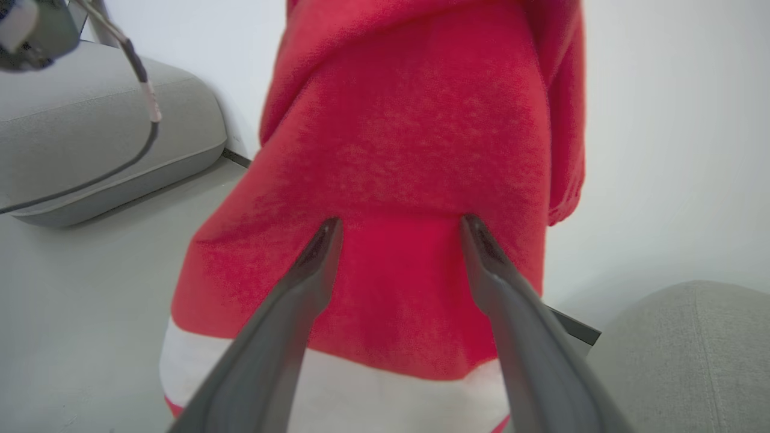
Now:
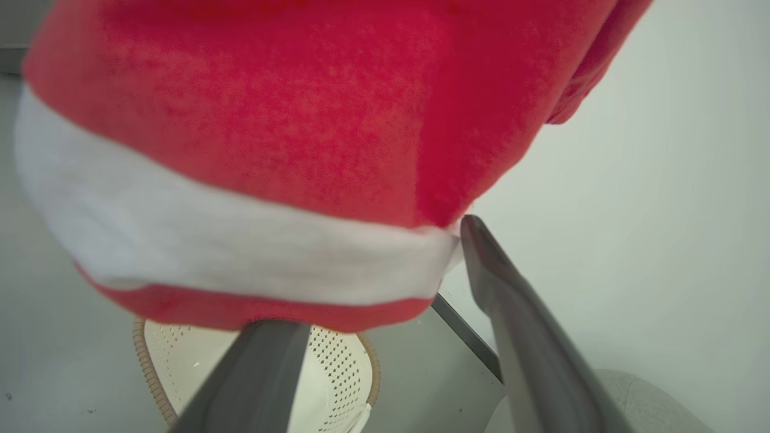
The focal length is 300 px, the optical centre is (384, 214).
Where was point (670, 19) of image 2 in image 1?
out of view
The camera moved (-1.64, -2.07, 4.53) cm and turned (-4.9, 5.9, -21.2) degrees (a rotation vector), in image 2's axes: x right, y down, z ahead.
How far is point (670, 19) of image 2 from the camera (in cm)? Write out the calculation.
Same point in image 1: out of view, so can't triangulate
Estimated depth ≈ 32.3 cm
